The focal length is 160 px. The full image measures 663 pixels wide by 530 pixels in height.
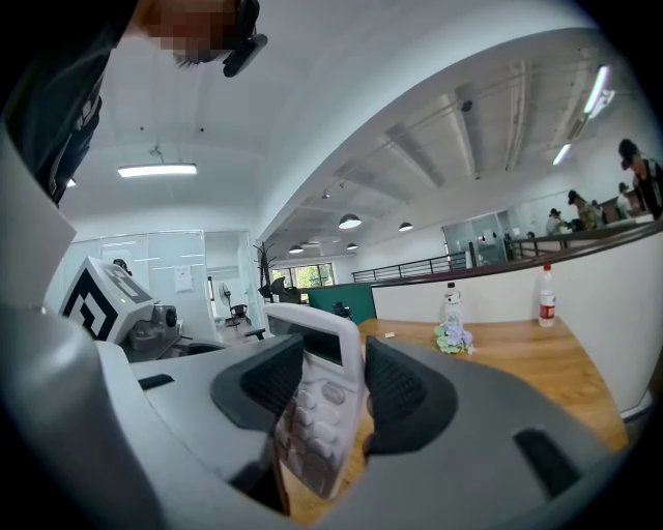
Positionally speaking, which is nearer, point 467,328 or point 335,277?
point 467,328

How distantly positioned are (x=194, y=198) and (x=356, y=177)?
12.598ft

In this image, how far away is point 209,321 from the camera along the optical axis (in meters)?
2.497

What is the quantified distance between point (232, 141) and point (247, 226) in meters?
1.701

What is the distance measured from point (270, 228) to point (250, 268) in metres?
1.042

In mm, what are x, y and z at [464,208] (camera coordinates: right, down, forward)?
(4291, -1696, 4047)

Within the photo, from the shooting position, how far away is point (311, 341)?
0.314ft

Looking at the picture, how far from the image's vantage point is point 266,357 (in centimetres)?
6.6

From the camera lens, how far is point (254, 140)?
215.0 centimetres

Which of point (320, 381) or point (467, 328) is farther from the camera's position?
point (467, 328)

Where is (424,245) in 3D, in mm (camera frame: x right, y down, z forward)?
(3388, -545, 5291)

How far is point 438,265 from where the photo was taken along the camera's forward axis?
5016mm

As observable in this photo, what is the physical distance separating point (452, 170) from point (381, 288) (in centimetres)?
502.4

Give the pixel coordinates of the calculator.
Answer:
(316, 399)

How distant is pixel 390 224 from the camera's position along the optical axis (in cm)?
580.2

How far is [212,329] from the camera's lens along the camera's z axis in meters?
2.513

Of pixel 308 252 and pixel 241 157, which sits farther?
pixel 308 252

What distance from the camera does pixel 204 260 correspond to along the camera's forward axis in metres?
2.587
